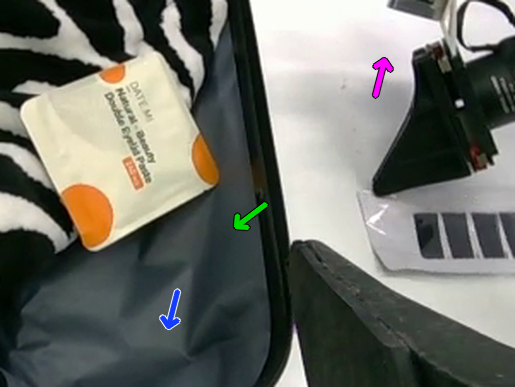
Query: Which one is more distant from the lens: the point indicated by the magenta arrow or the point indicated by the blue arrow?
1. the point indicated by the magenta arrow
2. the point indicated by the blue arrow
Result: 1. the point indicated by the magenta arrow
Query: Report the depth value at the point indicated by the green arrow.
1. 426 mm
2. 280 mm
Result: 1. 426 mm
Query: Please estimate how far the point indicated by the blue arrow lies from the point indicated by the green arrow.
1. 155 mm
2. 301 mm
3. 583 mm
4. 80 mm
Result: 4. 80 mm
